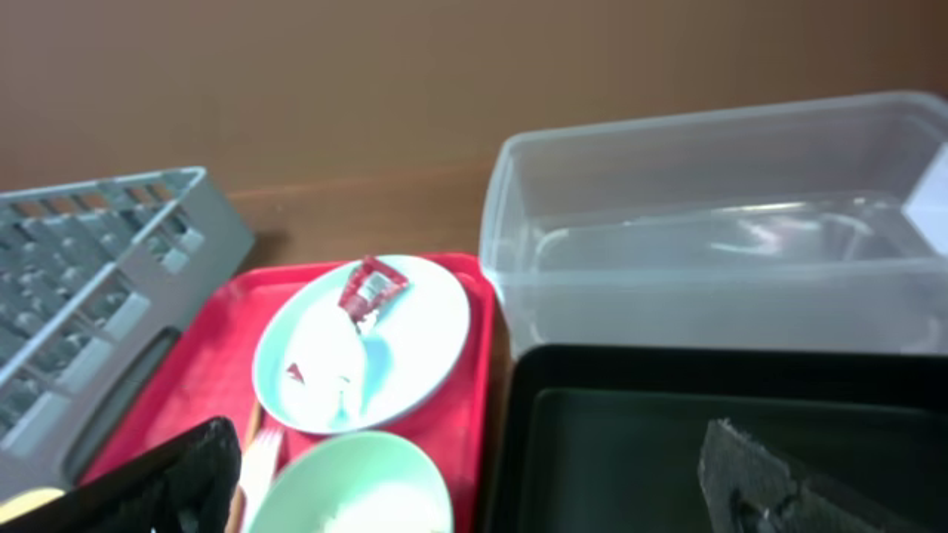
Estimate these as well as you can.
- Where, left or right, would the white fork at <258, 465> be in a top-bottom flipped copy of the picture?
- Left.
- Imagine wiping the image blank with a sideways stroke beginning at the left border. Does the white fork at <258, 465> vanish ahead of the centre point?
- Yes.
